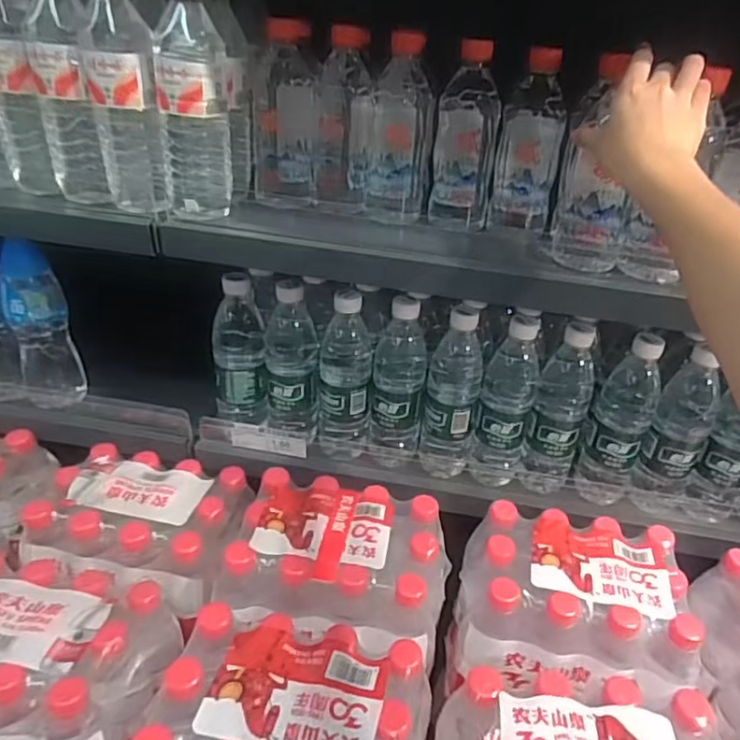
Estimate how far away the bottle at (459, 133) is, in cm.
66.3
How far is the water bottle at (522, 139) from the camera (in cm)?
66.3
